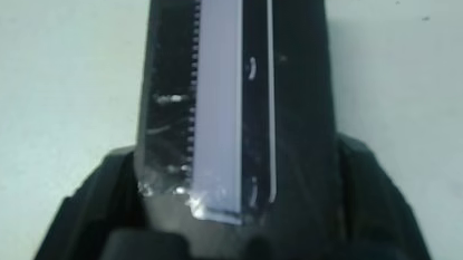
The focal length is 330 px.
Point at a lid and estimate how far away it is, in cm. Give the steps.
Position in the image: (235, 76)
Endpoints: (142, 100), (330, 89)
Apparent size = √((330 - 142)² + (100 - 89)²) = 188 px
Real size ≈ 5.4 cm
Distance from the camera = focal length · real size / apparent size = 330 · 5.4 / 188 = 9.5 cm
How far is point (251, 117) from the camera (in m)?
0.090
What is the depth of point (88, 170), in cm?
14.1
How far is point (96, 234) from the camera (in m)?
0.074
